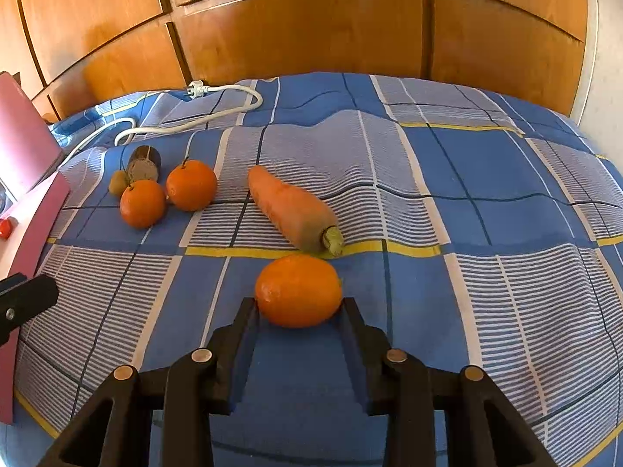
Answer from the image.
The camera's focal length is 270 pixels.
Question: Can I get the width of the carrot in inches?
Answer: Best guess: 1.1 in.

Question: Guess how far the carrot is from the lens. (Unit: inches)
Answer: I'd say 5.7 in.

